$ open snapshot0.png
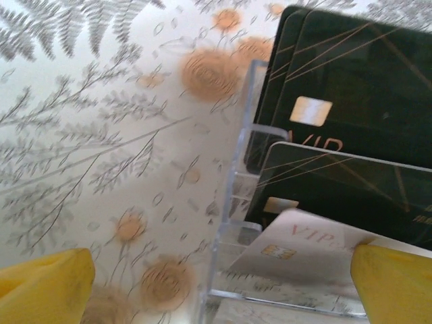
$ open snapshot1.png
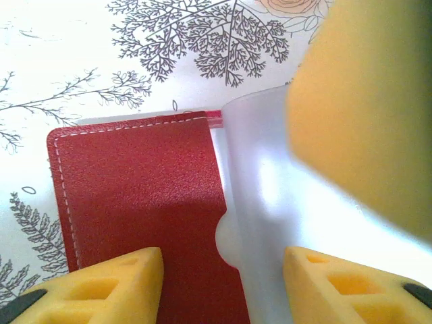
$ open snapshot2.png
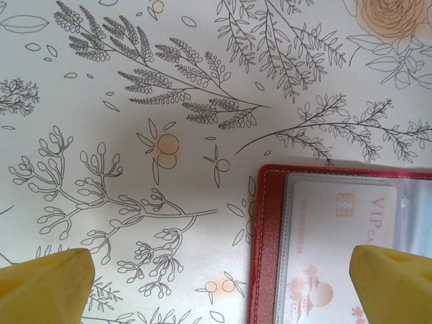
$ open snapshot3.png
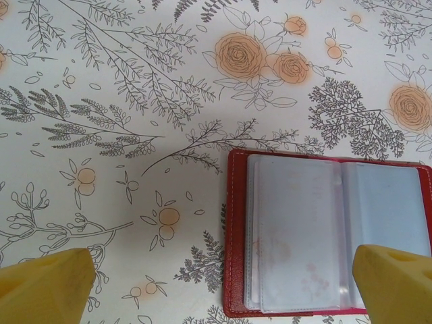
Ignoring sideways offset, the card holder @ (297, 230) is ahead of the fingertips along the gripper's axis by 0.064 metres.
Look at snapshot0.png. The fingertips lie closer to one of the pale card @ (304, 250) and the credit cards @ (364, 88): the pale card.
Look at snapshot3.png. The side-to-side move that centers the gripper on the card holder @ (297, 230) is 0.049 metres right.
